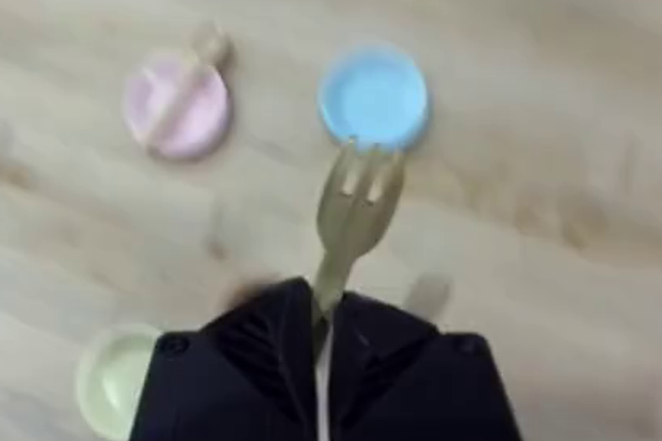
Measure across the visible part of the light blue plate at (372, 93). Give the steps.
Physical span ≈ 7.8 cm
Edges: (319, 99), (427, 99)
Span in pixels = 427 - 319 = 108 px
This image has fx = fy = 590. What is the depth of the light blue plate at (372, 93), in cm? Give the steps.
Depth = focal length * physical span / span in pixels = 590 * 7.8 / 108 = 42.6 cm
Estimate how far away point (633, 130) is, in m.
0.42
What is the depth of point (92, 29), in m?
0.47
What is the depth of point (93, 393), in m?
0.41
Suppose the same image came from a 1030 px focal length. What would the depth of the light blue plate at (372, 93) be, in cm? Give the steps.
Depth = focal length * physical span / span in pixels = 1030 * 7.8 / 108 = 74.4 cm
